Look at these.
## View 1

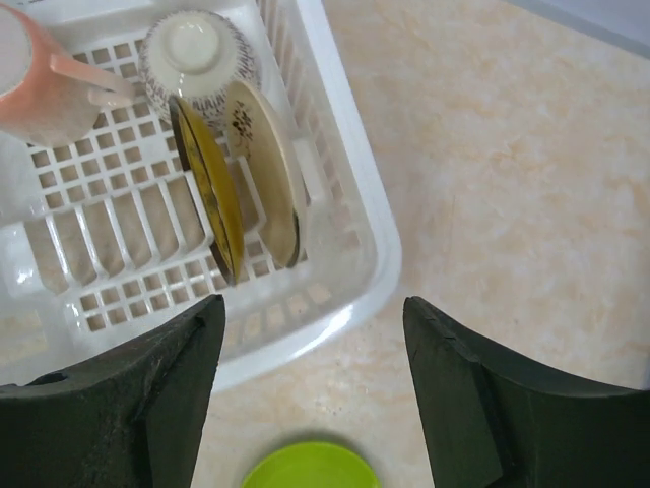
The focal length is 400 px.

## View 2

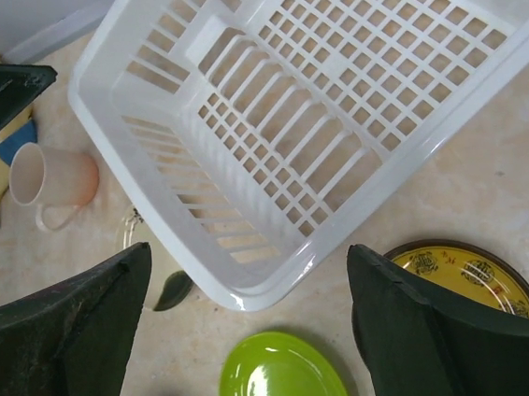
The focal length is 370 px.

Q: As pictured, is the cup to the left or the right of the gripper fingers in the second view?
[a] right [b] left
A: b
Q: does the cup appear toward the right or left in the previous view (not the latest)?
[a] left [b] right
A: a
